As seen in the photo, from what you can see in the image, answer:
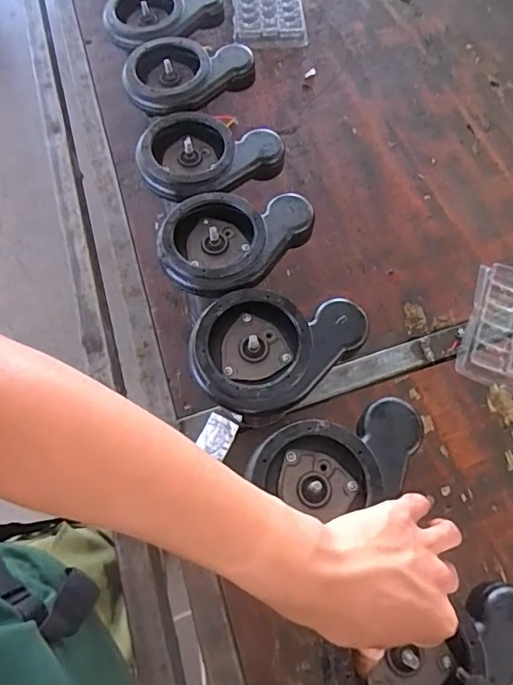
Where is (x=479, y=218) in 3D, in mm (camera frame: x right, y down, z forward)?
(347, -194, 740)

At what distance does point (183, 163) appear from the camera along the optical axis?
576 millimetres

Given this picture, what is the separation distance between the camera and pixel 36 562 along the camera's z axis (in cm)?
49.0

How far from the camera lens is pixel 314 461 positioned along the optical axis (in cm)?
44.8

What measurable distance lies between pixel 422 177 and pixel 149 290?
471 mm

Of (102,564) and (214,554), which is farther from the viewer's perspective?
(102,564)

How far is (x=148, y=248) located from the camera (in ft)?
2.365

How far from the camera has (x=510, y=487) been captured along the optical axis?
0.597 metres

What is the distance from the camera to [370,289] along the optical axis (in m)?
0.697

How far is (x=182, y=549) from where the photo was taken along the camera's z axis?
0.937 ft

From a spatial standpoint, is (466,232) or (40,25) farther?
(40,25)

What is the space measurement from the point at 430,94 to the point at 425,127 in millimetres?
88

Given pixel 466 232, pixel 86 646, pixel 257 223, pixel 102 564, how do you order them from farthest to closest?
pixel 466 232, pixel 102 564, pixel 257 223, pixel 86 646

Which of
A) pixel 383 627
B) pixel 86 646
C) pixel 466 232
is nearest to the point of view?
pixel 383 627

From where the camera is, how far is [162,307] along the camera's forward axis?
70.1 centimetres

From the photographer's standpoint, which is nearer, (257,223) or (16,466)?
(16,466)

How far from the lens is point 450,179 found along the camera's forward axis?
77.2 cm

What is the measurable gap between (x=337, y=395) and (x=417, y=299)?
0.183m

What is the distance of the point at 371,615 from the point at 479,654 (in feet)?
0.421

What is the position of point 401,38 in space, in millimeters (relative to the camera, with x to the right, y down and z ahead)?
(285, -600, 904)

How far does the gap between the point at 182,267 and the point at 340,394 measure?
0.896ft

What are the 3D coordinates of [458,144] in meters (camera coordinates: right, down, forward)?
(0.344, -0.338, 0.795)

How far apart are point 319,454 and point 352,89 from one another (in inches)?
27.68
